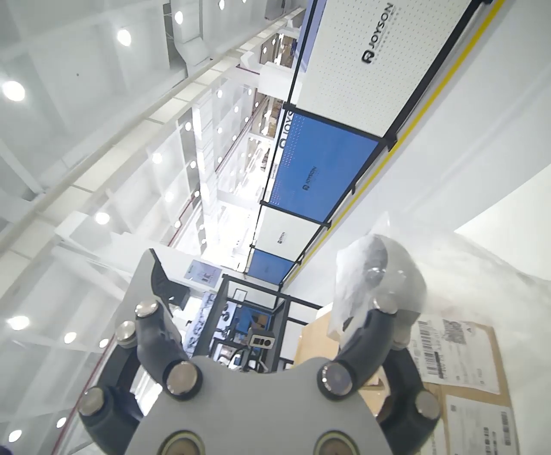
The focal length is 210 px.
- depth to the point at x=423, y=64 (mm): 1397
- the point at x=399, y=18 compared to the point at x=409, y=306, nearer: point at x=409, y=306
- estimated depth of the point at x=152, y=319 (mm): 74
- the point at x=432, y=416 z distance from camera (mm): 57
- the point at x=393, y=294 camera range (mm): 76
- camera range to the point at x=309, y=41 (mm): 1476
